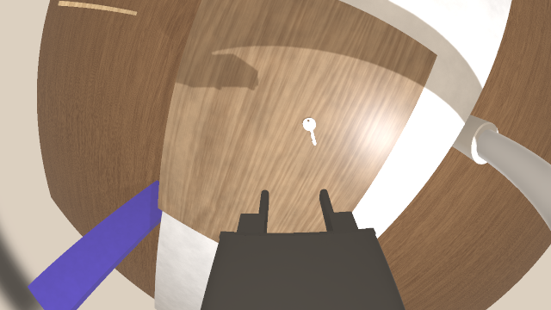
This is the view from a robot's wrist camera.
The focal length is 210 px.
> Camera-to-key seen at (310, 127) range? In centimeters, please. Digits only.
36.5
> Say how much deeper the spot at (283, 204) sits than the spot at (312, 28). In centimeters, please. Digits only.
12.9
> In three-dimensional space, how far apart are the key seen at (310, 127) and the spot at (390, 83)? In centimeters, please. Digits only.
16.3
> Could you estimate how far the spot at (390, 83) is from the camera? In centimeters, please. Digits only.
31.0
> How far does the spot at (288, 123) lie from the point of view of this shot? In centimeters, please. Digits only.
37.4
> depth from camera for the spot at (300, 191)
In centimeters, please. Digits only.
41.6
